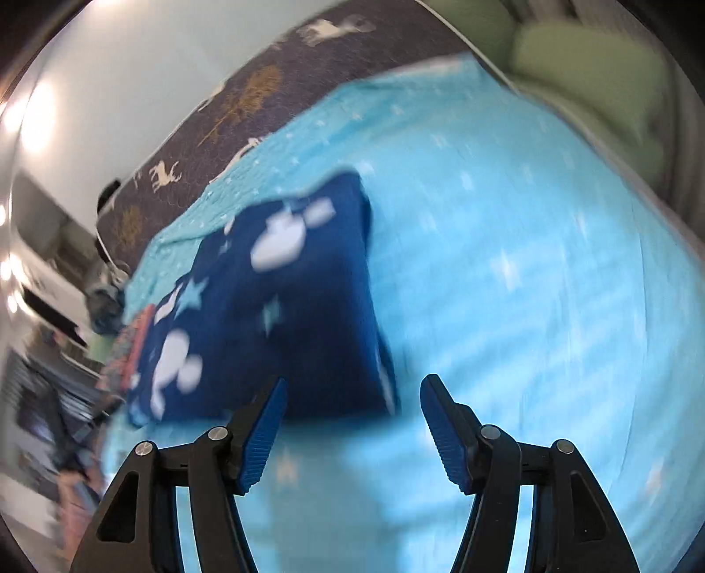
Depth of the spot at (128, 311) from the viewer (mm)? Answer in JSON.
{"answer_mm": 968}
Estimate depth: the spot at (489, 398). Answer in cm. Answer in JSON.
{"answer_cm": 14.9}
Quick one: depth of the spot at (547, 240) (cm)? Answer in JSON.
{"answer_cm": 20.2}
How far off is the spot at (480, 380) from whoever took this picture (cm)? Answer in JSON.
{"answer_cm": 15.7}
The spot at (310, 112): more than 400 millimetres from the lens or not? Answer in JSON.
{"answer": true}
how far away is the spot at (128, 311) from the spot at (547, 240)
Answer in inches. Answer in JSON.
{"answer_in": 58.0}
